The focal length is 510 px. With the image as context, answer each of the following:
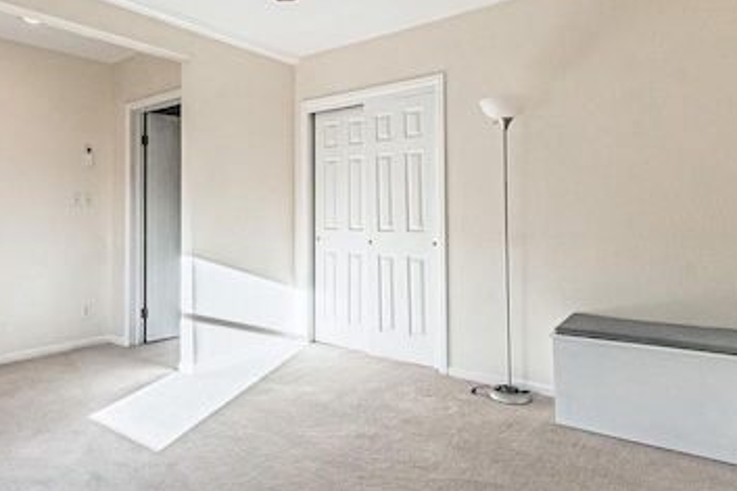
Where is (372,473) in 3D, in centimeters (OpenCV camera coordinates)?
(-1, 102, 237)

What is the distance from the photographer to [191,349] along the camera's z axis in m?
3.66

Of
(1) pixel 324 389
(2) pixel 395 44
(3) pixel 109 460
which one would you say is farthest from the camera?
(2) pixel 395 44

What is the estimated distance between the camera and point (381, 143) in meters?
4.19

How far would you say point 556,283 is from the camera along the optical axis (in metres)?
3.50

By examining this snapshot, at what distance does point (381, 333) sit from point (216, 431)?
72.3 inches

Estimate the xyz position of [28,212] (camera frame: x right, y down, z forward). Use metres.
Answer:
(-2.87, -0.28, 3.84)

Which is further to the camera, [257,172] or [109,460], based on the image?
[257,172]

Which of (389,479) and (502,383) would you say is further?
(502,383)

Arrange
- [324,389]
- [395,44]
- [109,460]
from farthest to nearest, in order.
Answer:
[395,44] > [324,389] > [109,460]

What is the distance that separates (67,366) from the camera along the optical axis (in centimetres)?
366

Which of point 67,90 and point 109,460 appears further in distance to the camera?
point 67,90

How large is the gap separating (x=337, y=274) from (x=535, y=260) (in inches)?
64.6

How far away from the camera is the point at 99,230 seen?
4406mm

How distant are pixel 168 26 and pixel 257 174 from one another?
1.34m

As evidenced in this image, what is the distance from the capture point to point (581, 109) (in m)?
3.39

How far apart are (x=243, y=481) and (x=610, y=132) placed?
283 centimetres

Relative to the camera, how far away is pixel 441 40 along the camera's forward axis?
3.84 metres

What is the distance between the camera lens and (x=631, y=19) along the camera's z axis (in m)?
3.23

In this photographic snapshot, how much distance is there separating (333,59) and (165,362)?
290cm

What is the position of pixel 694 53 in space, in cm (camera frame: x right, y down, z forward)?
(172, -106, 310)

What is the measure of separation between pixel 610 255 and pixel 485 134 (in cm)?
110

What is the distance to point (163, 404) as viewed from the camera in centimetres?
303
